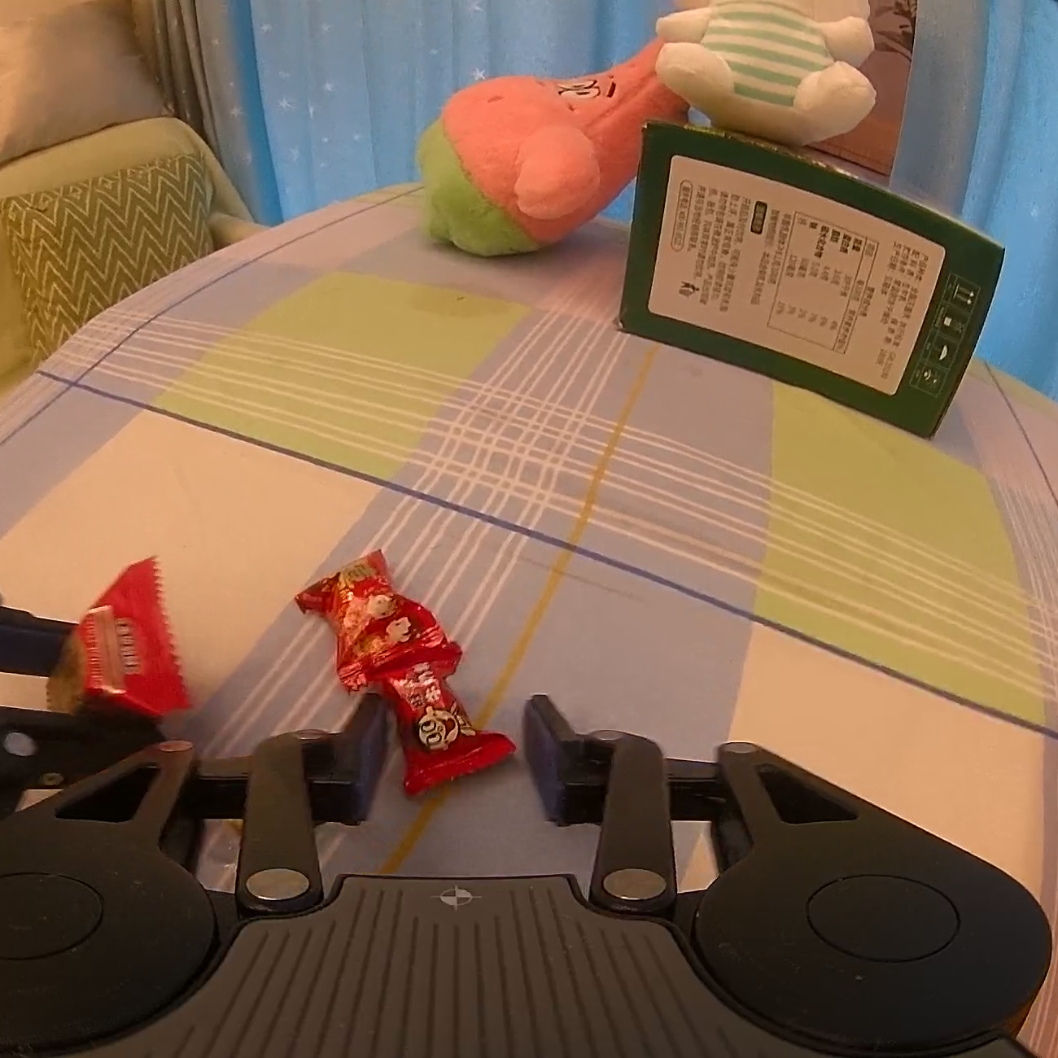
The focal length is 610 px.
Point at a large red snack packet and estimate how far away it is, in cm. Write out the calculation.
Location: (386, 633)
Edge pixels: (336, 655), (421, 606)
Span in the image = √((421 − 336)² + (655 − 606)²) = 98 px
True span ≈ 2.9 cm
Depth = focal length × true span / span in the image = 610 × 2.9 / 98 = 18.1 cm
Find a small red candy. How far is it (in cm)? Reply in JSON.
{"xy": [120, 659], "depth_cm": 12.8}
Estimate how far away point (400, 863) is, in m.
0.144
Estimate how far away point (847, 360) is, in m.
0.266
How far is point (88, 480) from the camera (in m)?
0.245
